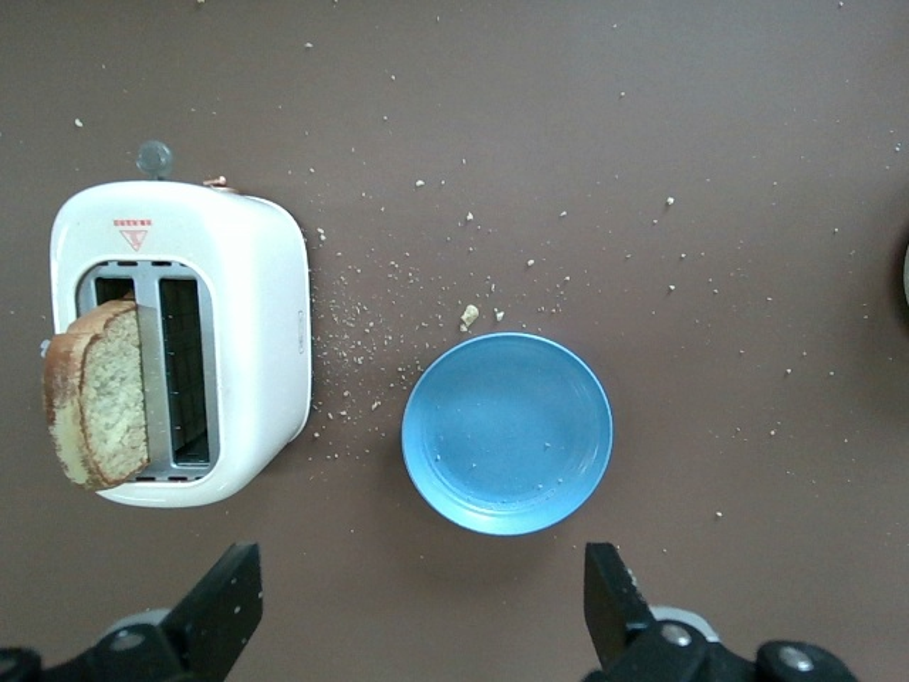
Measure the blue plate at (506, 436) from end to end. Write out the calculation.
Actual size ≈ 19.7 cm
Edges: (402, 434), (611, 434)
Apparent size = 611 - 402 = 209 px
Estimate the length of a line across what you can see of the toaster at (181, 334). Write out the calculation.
Actual size ≈ 21.5 cm
Edges: (175, 182), (188, 504)
Apparent size = √((188 - 175)² + (504 - 182)²) = 322 px
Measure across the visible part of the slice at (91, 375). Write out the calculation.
Actual size ≈ 10.2 cm
Edges: (87, 314), (101, 488)
Apparent size = √((101 - 87)² + (488 - 314)²) = 175 px
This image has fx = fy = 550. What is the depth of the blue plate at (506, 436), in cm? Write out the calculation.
Distance from the camera = focal length · actual size / apparent size = 550 · 19.7 / 209 = 51.8 cm
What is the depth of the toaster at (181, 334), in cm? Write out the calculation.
Distance from the camera = focal length · actual size / apparent size = 550 · 21.5 / 322 = 36.7 cm
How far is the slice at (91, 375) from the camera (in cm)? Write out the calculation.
Distance from the camera = focal length · actual size / apparent size = 550 · 10.2 / 175 = 32.1 cm
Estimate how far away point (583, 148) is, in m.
0.499
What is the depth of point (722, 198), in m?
0.508
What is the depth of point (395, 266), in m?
0.513
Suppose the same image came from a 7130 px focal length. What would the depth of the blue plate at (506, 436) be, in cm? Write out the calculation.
Distance from the camera = focal length · actual size / apparent size = 7130 · 19.7 / 209 = 672.1 cm
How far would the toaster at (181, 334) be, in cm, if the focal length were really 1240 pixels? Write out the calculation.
Distance from the camera = focal length · actual size / apparent size = 1240 · 21.5 / 322 = 82.8 cm
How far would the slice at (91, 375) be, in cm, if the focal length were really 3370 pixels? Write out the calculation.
Distance from the camera = focal length · actual size / apparent size = 3370 · 10.2 / 175 = 196.4 cm
